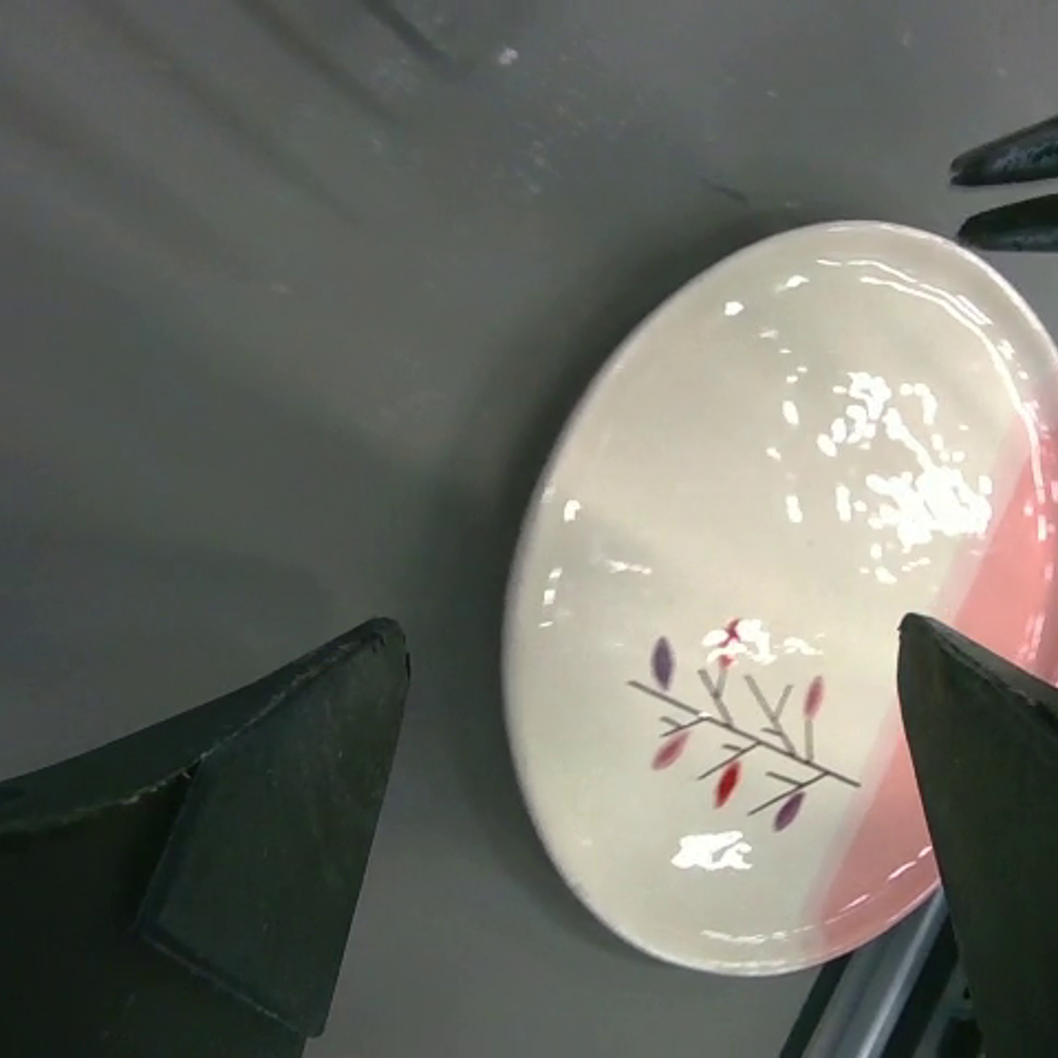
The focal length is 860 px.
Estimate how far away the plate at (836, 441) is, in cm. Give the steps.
Physical size ≈ 20.2 cm
Edge pixels: (595, 913), (987, 267)
Apparent size = sqrt((987 - 595)^2 + (913 - 267)^2) = 756 px
Distance = focal length * physical size / apparent size = 860 * 20.2 / 756 = 23.0 cm
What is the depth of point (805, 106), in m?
0.219
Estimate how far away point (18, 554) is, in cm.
14.8
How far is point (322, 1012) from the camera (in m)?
0.113
